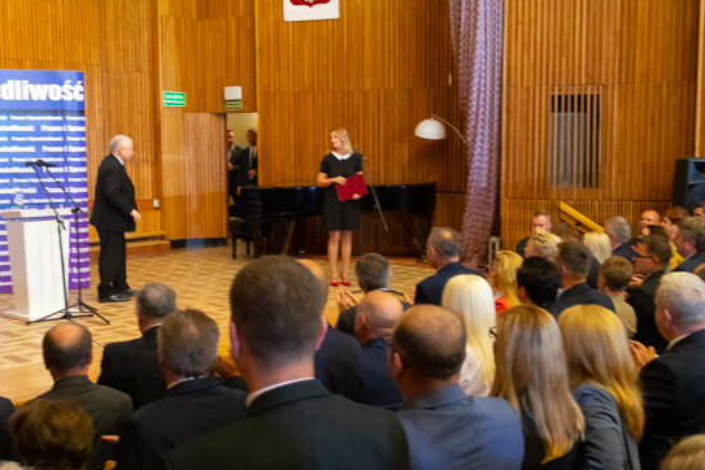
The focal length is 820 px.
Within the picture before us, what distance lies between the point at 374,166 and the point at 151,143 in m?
3.45

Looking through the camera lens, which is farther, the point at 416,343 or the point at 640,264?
the point at 640,264

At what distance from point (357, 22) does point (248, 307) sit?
1034 cm

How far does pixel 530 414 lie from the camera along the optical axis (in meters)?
2.27

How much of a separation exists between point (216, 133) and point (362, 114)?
8.41 feet

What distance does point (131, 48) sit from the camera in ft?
39.4

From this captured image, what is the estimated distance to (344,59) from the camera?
11498mm

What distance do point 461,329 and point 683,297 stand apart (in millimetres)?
1285

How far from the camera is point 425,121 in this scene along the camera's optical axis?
35.2 ft

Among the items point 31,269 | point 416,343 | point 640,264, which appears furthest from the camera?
point 31,269

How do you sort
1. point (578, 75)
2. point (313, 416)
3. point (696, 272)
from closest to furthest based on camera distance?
point (313, 416), point (696, 272), point (578, 75)

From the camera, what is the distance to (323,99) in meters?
11.6

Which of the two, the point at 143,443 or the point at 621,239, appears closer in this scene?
the point at 143,443

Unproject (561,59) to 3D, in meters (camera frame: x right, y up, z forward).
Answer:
(2.37, 2.00, 9.50)

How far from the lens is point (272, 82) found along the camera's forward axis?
1184 centimetres

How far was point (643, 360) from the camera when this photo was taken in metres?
3.36

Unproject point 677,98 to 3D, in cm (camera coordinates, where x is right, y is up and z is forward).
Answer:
(353, 149, 917)

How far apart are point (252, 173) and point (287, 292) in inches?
433

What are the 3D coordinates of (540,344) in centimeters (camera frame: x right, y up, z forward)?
(52, -31, 232)

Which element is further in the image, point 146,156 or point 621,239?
point 146,156

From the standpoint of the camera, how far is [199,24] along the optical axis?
12.3 metres

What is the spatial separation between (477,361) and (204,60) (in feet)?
34.0

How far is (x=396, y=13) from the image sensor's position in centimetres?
1121
